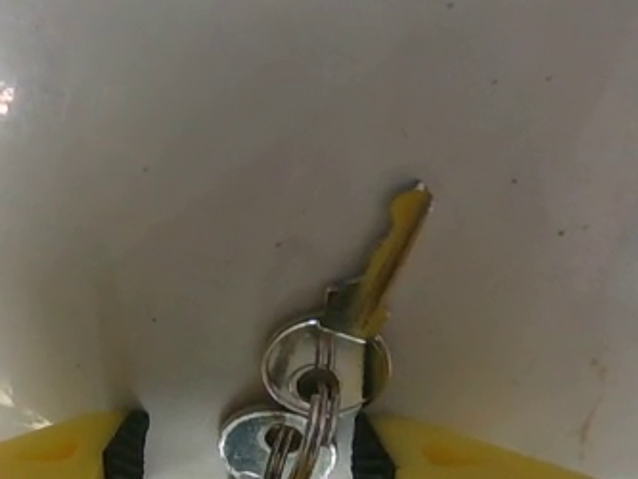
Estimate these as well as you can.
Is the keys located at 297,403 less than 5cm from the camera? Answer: No
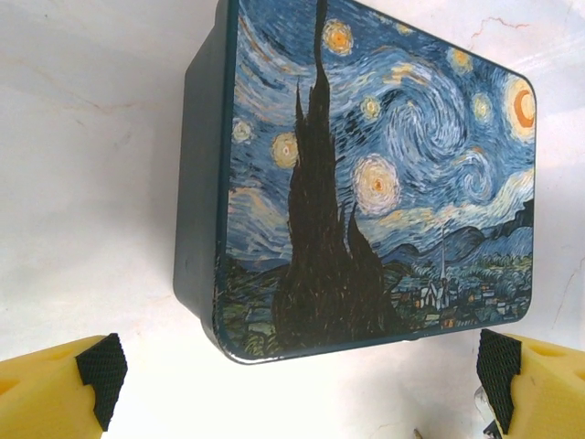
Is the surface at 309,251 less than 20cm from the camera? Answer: Yes
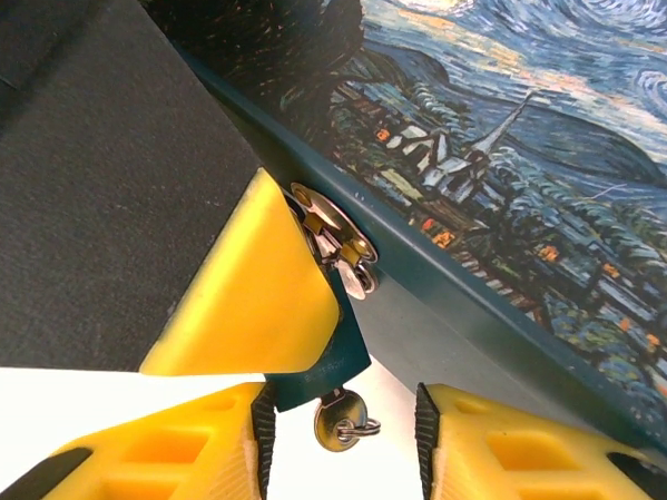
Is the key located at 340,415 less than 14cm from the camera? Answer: Yes
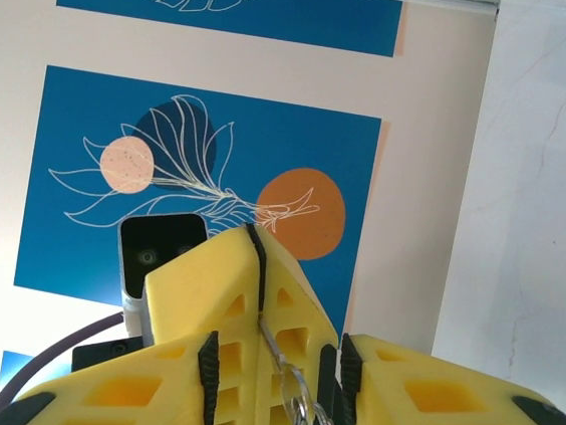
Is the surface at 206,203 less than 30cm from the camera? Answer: No
